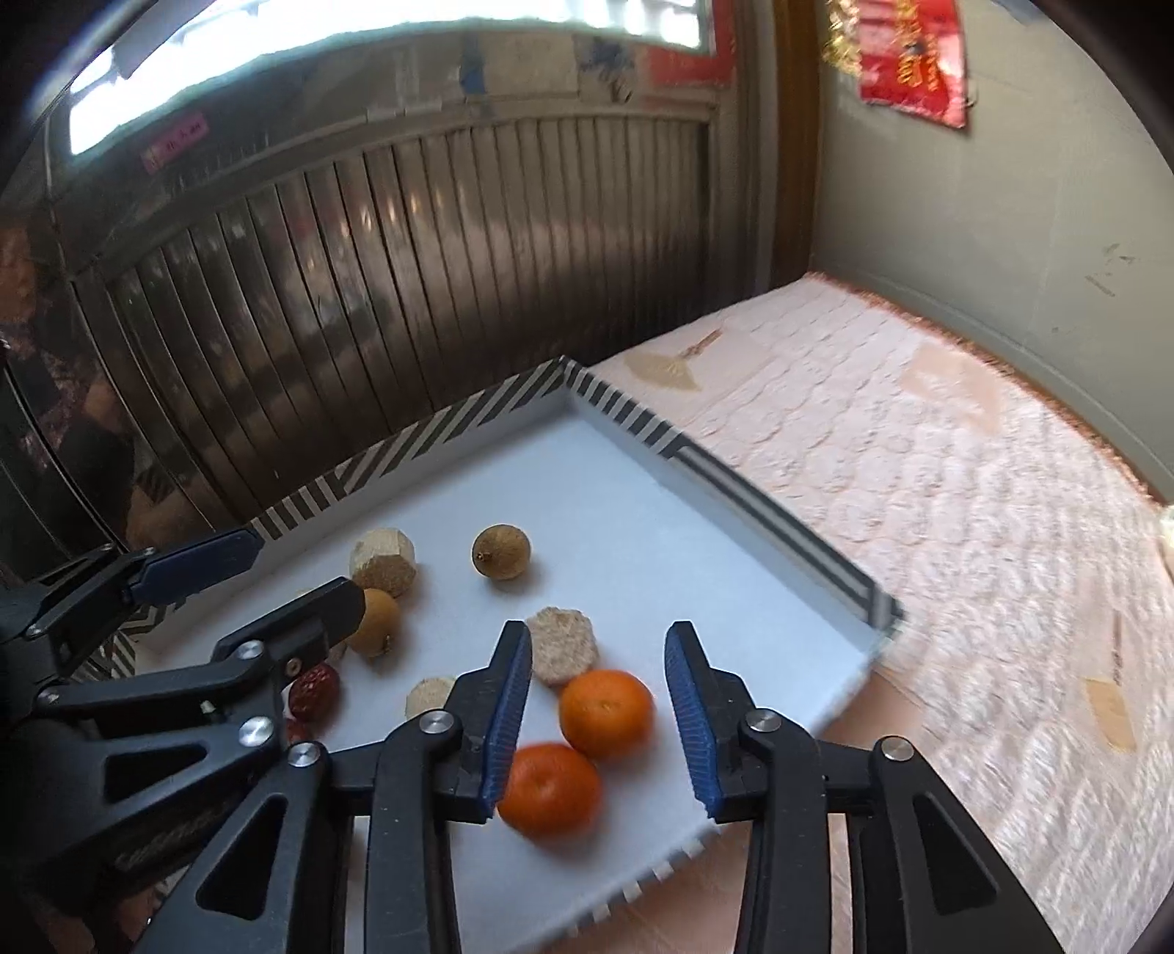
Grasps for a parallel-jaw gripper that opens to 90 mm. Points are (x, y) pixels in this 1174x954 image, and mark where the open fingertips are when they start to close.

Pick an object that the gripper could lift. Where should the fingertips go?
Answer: [[507, 513], [508, 627]]

